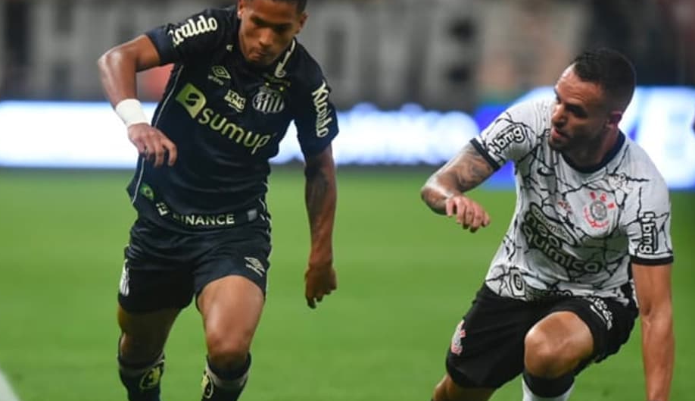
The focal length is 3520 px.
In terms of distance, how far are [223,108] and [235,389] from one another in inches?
43.5

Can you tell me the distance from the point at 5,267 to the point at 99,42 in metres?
16.4

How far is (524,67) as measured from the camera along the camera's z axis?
1832 inches

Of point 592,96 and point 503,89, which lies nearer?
point 592,96

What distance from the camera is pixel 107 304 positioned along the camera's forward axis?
27.0m

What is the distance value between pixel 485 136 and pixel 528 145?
0.21 meters

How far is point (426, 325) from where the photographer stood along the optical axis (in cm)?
2507

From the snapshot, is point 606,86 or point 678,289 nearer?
point 606,86

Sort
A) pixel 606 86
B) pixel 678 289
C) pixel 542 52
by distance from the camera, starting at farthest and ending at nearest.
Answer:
pixel 542 52
pixel 678 289
pixel 606 86

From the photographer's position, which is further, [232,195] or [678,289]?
[678,289]

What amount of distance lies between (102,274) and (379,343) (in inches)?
287

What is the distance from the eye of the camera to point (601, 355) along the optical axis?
1354cm

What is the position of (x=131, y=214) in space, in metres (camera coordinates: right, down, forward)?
(-2.47, 0.16, 40.19)

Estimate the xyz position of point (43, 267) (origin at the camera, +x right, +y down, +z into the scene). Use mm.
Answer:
(-2671, 592, 30900)

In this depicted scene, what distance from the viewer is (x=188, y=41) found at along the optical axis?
13584 millimetres

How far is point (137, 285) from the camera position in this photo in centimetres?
1409

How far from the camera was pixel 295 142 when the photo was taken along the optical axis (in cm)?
4553

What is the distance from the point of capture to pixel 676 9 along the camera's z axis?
135ft

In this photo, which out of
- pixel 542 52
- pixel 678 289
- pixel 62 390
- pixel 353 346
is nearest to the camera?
pixel 62 390

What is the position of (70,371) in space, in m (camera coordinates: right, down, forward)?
(-1.62, 1.00, 20.58)

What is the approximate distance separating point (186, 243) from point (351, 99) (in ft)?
108

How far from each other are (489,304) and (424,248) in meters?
21.0

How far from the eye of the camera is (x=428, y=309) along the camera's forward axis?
2674cm
